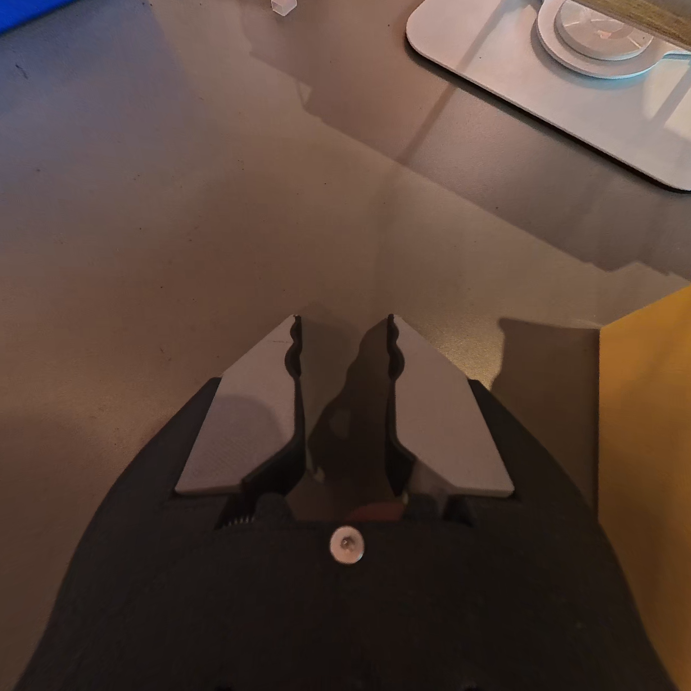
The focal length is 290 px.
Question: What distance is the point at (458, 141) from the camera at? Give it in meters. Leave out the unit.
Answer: 0.184

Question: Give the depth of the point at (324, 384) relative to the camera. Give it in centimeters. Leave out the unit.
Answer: 14.9

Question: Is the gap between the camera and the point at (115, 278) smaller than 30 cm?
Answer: yep

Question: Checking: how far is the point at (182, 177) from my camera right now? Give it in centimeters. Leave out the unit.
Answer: 17.8

